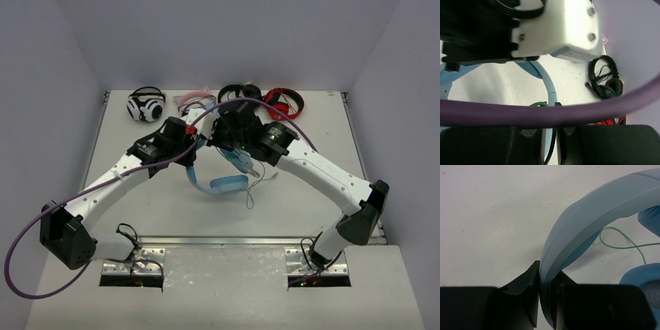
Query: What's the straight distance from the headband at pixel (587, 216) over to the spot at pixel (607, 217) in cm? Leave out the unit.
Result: 1.1
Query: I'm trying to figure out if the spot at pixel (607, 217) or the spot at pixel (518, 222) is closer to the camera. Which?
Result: spot at pixel (607, 217)
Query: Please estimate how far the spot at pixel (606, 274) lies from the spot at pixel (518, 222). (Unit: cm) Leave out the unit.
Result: 25.9
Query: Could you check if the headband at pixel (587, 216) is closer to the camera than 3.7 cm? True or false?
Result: False
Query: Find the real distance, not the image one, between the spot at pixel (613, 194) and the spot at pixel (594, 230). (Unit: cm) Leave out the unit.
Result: 2.3
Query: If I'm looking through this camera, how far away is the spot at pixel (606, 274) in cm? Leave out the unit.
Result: 35.1
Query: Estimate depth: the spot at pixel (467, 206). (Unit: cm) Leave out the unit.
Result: 30.6
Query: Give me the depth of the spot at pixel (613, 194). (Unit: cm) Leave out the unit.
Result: 7.4
